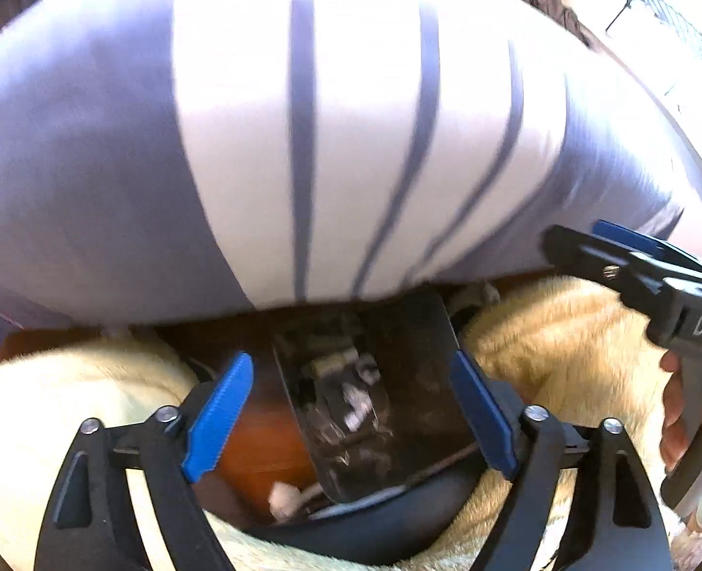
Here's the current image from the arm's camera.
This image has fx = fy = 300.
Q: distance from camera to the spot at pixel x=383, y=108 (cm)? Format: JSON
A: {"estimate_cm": 10.6}
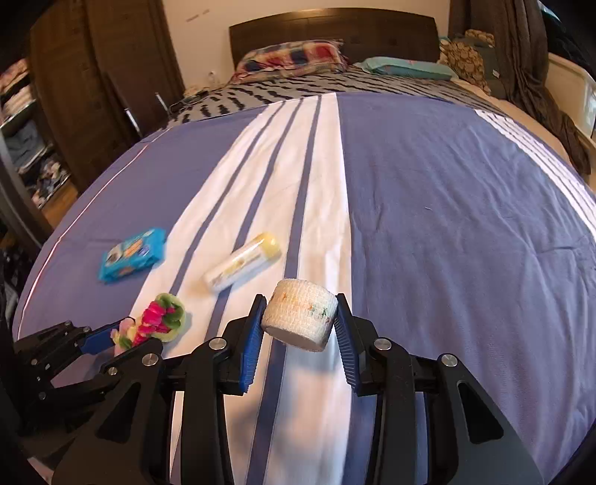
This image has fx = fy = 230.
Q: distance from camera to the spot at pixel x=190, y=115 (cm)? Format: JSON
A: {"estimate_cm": 76.5}
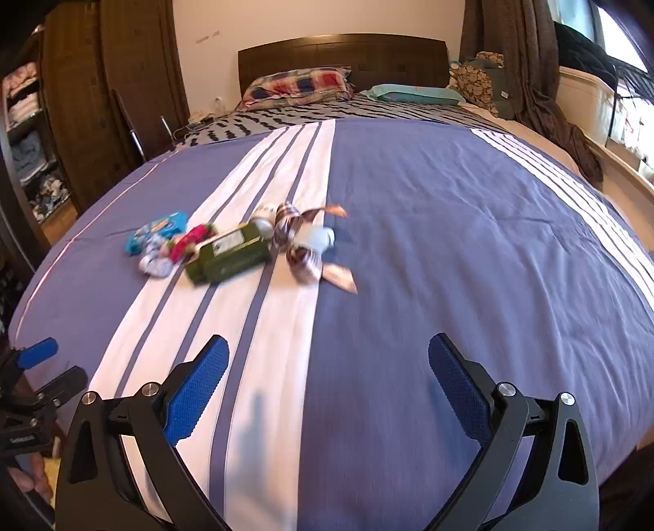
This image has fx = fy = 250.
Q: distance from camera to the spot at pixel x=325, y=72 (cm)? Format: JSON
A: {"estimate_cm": 111.0}
